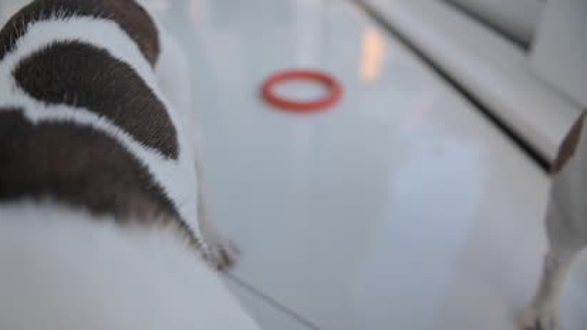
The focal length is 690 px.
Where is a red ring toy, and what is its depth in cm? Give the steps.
Location: (302, 77)
Opposite edges: (263, 88), (341, 91)
Apparent size = √((341 - 263)² + (91 - 88)²) = 78 px
Physical size ≈ 17.0 cm
Depth = focal length × physical size / apparent size = 690 × 17.0 / 78 = 150.4 cm
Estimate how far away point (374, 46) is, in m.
1.735
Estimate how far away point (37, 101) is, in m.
0.740
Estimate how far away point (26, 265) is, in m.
0.614
